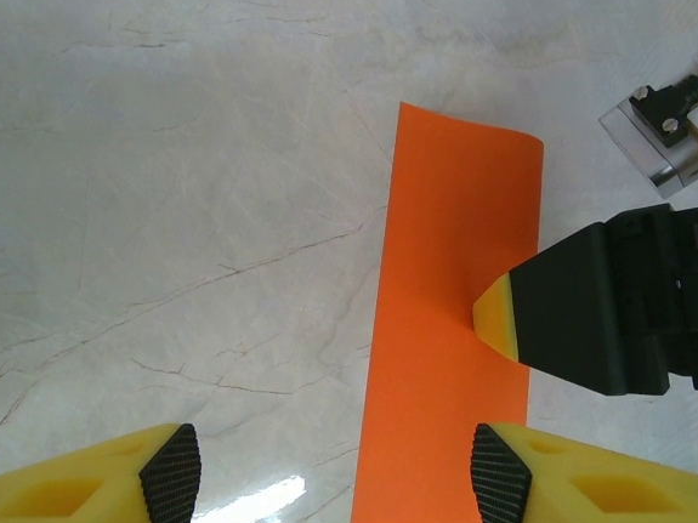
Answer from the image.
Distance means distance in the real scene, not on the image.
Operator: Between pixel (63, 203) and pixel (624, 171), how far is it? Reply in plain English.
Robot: Pixel (624, 171) and pixel (63, 203) are 0.384 m apart.
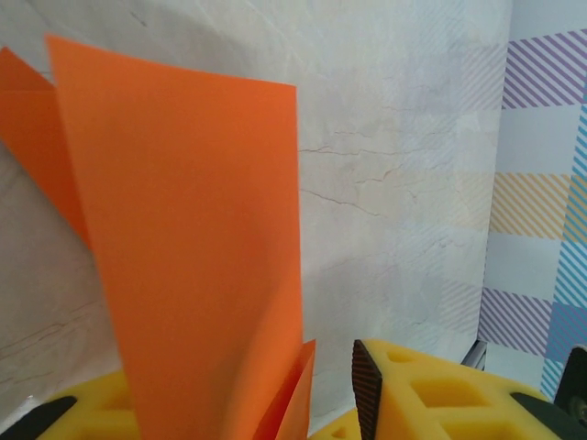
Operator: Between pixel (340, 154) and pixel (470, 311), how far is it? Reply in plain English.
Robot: Pixel (470, 311) and pixel (340, 154) are 0.369 m apart.
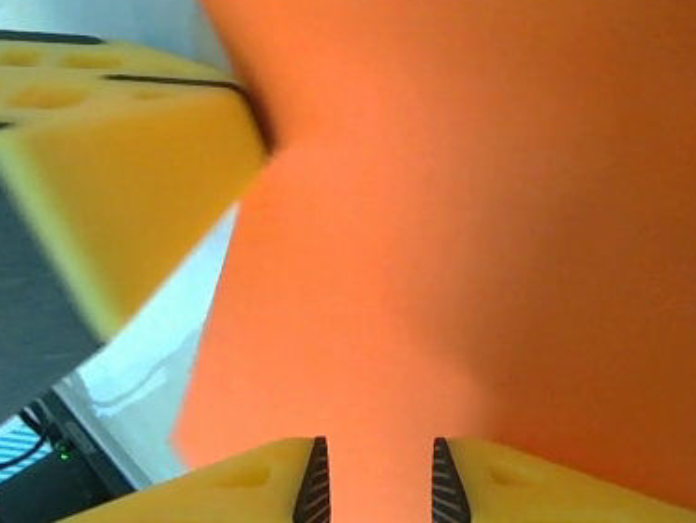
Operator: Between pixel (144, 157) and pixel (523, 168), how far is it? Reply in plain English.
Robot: Pixel (523, 168) and pixel (144, 157) are 0.056 m apart.
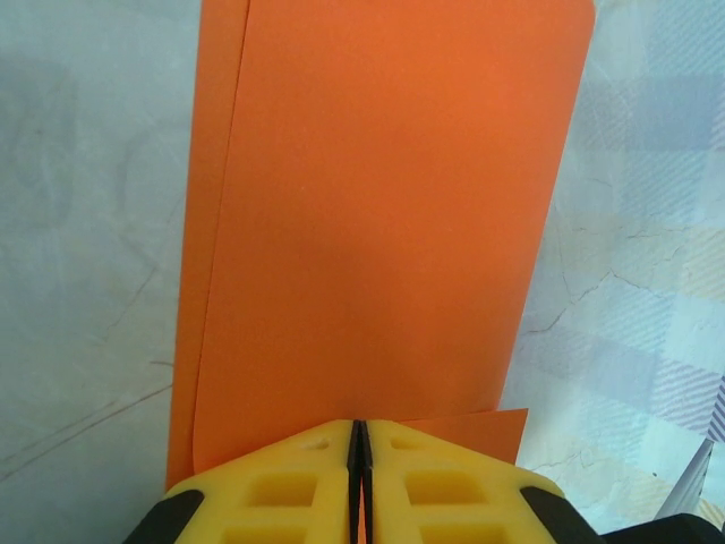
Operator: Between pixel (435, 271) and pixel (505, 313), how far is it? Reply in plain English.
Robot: Pixel (505, 313) and pixel (435, 271) are 0.034 m apart.
